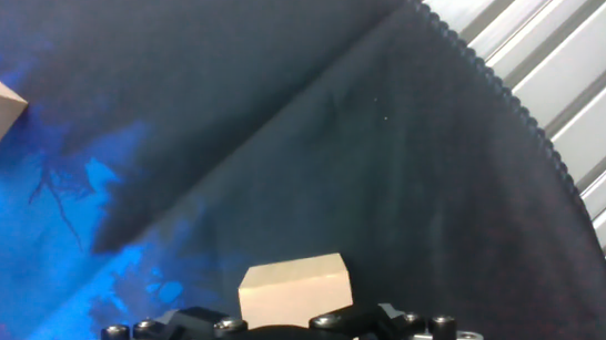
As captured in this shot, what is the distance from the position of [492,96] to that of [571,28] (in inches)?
2.59

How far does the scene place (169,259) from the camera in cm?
31.8

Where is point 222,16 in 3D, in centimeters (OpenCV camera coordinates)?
(-5.1, -9.9, 31.9)

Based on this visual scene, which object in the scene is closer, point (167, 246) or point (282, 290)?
point (282, 290)

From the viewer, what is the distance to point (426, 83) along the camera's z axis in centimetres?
32.0

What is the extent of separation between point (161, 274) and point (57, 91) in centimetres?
13.5

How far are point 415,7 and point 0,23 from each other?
26.6cm

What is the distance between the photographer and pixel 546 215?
12.47 inches

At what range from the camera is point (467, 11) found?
321 millimetres

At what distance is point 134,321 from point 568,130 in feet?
0.98

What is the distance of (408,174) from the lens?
319 mm

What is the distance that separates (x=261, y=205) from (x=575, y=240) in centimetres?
19.4

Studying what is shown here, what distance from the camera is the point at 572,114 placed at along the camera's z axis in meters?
0.32

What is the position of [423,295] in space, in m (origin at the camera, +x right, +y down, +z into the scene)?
(0.076, 0.079, 0.318)

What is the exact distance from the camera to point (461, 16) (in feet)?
1.05

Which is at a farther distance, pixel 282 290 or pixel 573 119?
pixel 573 119

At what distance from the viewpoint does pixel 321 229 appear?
319 millimetres

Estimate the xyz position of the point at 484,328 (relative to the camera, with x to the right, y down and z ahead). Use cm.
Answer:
(11.3, 9.9, 31.8)

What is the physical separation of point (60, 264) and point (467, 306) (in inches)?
10.21

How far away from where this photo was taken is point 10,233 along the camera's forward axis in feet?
1.04
